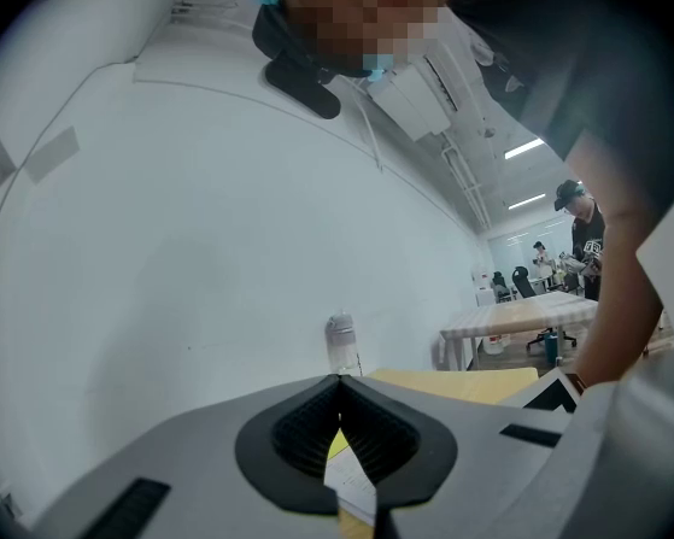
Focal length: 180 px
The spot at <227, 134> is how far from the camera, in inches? around 24.2 in
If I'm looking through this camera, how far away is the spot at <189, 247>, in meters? around 0.445 m
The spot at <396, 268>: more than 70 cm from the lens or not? yep
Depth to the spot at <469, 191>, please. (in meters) around 2.920 m
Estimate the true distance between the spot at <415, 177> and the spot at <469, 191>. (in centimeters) around 186.6 cm
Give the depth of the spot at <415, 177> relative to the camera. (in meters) around 2.008 m
